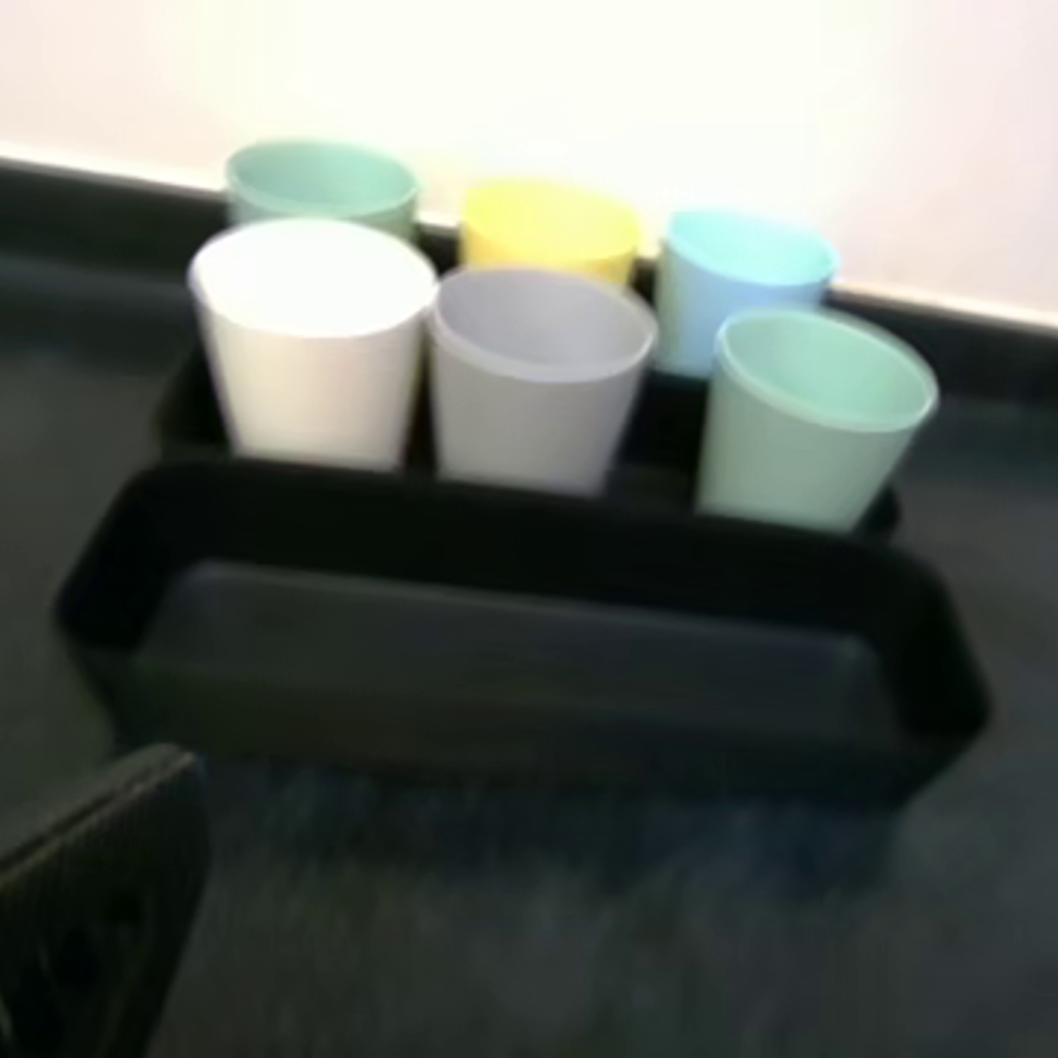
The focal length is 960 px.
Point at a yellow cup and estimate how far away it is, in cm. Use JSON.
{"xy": [551, 224], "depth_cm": 40.2}
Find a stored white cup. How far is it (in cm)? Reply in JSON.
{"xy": [315, 289], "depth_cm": 33.9}
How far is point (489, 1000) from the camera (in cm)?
23.0
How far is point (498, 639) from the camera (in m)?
0.324
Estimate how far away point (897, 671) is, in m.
0.327
